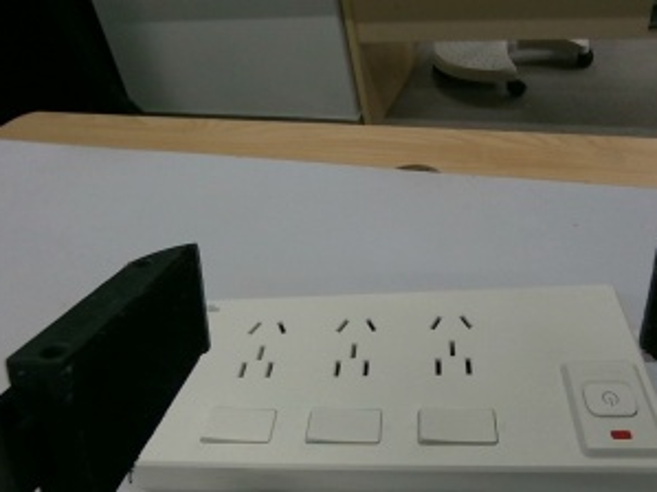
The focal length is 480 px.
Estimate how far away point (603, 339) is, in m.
0.203
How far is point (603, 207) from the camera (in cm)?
30.0
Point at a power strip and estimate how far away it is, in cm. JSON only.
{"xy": [464, 389], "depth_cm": 19.3}
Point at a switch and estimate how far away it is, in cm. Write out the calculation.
Position in the image: (449, 427)
Endpoints: (420, 427), (495, 427)
Span in pixels = 495 - 420 = 75 px
True span ~ 2.8 cm
Distance from the camera = focal length * true span / span in pixels = 480 * 2.8 / 75 = 17.9 cm
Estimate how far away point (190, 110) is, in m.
1.627
